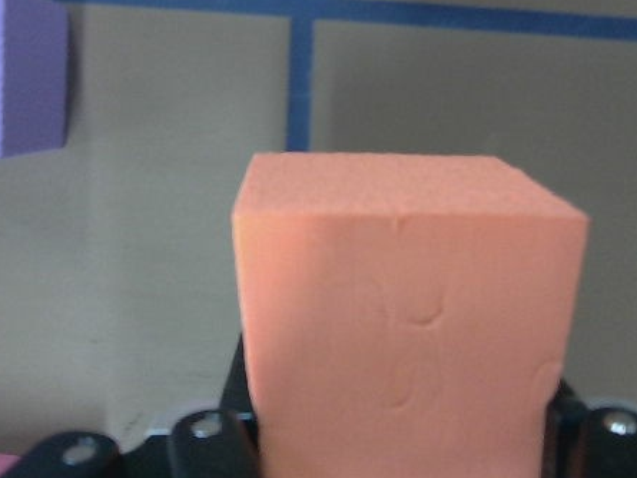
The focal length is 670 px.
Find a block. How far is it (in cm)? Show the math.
Location: (407, 282)
Edge pixels: (245, 349), (564, 349)
Span in pixels = 564 - 245 = 319 px
Actual span ~ 5.4 cm
Distance = focal length * actual span / span in pixels = 670 * 5.4 / 319 = 11.3 cm
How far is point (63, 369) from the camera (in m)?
0.292
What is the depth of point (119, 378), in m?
0.293
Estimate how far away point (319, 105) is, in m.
0.283
